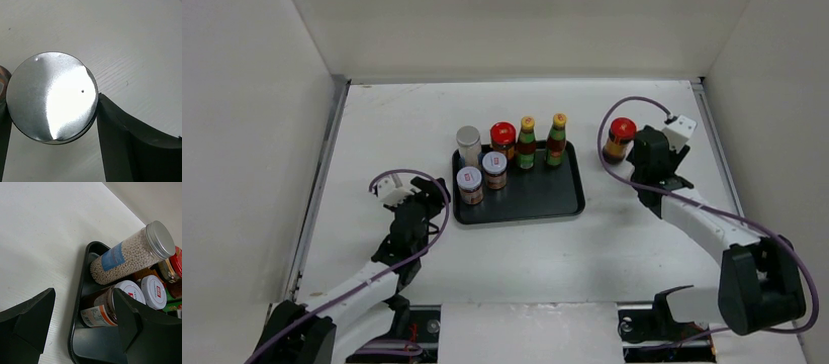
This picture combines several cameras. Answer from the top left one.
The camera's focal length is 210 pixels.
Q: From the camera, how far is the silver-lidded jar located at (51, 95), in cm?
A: 12.6 cm.
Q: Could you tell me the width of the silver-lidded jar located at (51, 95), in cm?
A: 5.5 cm.
